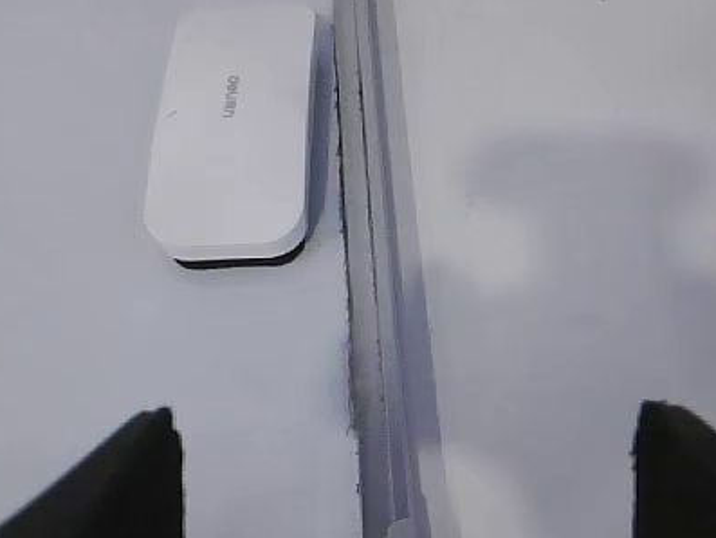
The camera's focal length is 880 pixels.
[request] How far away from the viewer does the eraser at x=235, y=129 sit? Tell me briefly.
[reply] 14.3 inches, roughly.
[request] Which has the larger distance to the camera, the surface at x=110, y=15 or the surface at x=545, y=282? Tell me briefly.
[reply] The surface at x=110, y=15 is farther.
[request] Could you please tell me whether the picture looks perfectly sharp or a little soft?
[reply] The picture looks a little soft, with fine details slightly blurred.
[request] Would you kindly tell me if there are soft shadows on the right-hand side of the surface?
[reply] Yes, soft grey shadows fall across the right-hand side.
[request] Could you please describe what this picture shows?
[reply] A white rounded block with a dark underside rests on a pale surface beside a long grey strip, with dark gripper tips at the lower corners.
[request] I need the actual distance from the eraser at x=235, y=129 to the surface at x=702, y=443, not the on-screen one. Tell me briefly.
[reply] Roughly 11.4 inches.
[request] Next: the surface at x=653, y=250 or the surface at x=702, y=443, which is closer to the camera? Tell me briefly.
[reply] It's the surface at x=702, y=443.
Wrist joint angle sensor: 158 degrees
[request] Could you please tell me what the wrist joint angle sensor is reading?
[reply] 158 degrees
